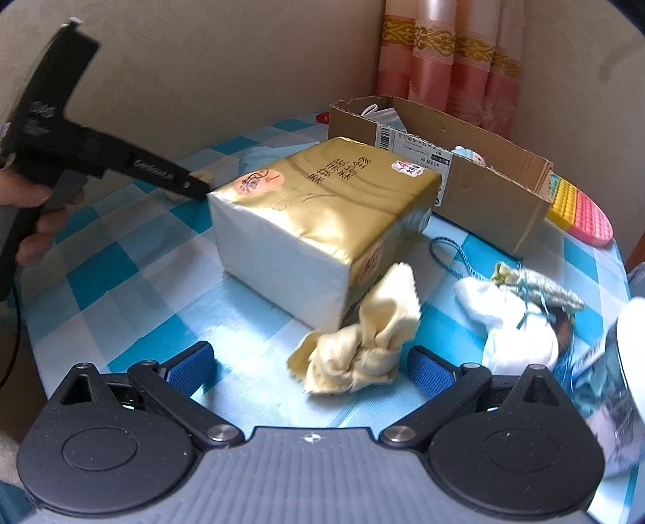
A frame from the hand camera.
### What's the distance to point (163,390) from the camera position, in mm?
The camera is 72 mm from point (163,390).

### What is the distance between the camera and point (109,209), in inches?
Roughly 10.1 in.

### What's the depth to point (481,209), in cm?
The depth is 22.2 cm.

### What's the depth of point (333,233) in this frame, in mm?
134 mm, roughly.

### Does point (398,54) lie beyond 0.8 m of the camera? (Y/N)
N

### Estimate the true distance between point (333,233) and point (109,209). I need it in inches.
I'd say 10.2 in.

